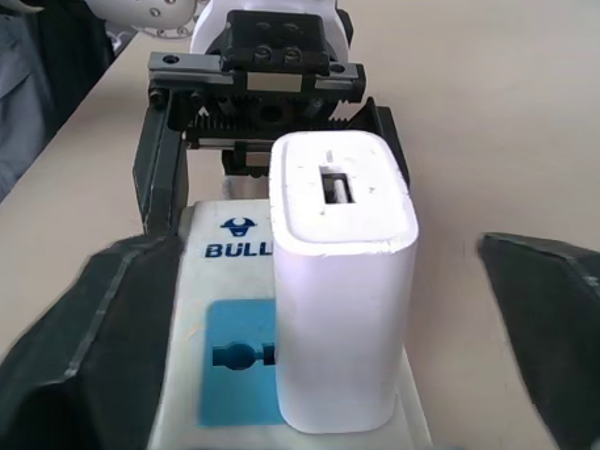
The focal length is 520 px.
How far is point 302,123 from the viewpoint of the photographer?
0.19m

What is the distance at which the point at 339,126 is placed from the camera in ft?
0.65

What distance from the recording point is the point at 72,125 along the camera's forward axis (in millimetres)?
311

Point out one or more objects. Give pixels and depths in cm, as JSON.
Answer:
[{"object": "charger", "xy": [342, 273], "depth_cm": 9.1}]

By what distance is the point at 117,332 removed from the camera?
68 millimetres

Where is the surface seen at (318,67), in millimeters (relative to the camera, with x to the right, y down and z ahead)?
(6, -52, 169)

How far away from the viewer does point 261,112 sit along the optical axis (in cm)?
18.3

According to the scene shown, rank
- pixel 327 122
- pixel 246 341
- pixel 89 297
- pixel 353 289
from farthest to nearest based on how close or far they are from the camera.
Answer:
pixel 327 122 > pixel 246 341 > pixel 353 289 > pixel 89 297

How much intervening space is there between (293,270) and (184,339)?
4.9cm

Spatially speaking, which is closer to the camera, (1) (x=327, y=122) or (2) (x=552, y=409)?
(2) (x=552, y=409)

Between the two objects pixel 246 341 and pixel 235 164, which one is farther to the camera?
pixel 235 164

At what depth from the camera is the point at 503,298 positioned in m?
0.10

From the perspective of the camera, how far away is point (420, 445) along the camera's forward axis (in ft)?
0.33

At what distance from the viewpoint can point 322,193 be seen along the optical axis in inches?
3.84

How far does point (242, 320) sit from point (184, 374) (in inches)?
0.74

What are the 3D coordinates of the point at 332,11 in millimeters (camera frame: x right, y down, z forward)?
(12, -80, 189)

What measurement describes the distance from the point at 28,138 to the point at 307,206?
92.2 cm

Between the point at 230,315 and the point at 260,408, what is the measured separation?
0.03 metres
